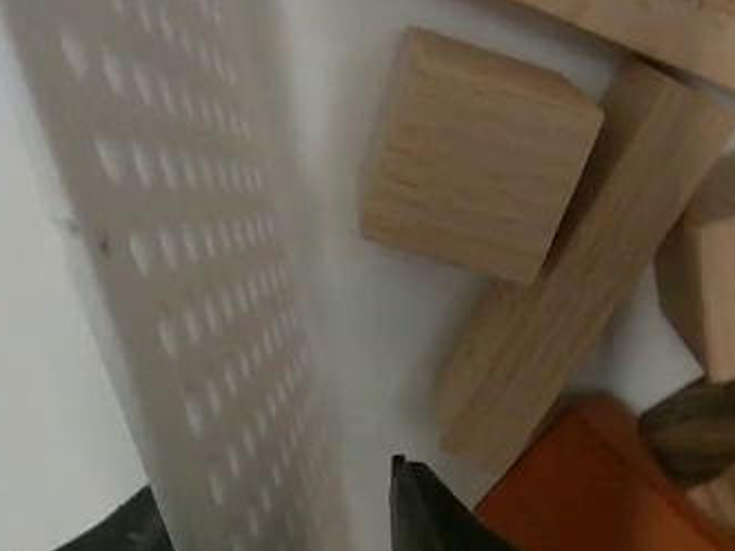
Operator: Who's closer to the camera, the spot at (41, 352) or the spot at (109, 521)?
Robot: The spot at (109, 521) sits closer.
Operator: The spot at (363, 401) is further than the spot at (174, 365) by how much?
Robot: It's 10 cm farther away.
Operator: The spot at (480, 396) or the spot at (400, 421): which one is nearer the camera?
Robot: The spot at (480, 396), it seems.
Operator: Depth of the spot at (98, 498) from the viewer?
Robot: Approximately 20 cm.
